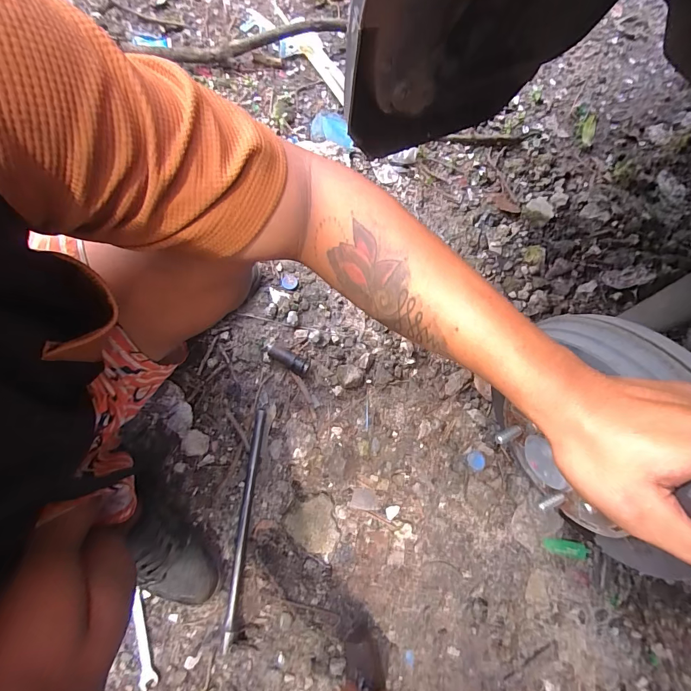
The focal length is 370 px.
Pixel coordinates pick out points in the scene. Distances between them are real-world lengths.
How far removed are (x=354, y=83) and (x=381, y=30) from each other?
0.048 metres

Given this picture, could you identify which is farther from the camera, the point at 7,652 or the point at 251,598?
the point at 251,598

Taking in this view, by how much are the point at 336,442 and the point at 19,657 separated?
459mm

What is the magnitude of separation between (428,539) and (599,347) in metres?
0.456

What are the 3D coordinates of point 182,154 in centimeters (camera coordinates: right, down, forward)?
(-8.5, -10.0, 19.2)

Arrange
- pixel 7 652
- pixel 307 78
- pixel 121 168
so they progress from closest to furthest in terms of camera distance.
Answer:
pixel 121 168, pixel 7 652, pixel 307 78

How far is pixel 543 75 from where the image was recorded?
87.8 centimetres

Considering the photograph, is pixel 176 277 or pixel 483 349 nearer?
pixel 483 349

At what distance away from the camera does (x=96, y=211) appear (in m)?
0.182

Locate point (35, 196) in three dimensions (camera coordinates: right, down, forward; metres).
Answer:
(-0.134, -0.064, 0.159)

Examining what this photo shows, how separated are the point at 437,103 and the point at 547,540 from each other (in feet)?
2.163

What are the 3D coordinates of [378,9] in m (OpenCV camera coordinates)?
(0.020, -0.197, 0.216)

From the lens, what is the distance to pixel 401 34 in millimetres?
241

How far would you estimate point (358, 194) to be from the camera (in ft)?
0.814

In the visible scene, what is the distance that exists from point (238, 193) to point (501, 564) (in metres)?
0.671

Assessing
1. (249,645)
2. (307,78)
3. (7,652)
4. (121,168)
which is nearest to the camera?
(121,168)

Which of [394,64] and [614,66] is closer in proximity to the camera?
[394,64]

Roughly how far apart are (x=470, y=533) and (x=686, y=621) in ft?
1.176

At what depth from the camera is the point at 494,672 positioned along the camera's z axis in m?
0.567

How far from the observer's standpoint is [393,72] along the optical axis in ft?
0.896

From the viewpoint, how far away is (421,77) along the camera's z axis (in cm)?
28.9

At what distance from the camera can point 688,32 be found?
0.369 meters

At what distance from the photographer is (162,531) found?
1.776 feet
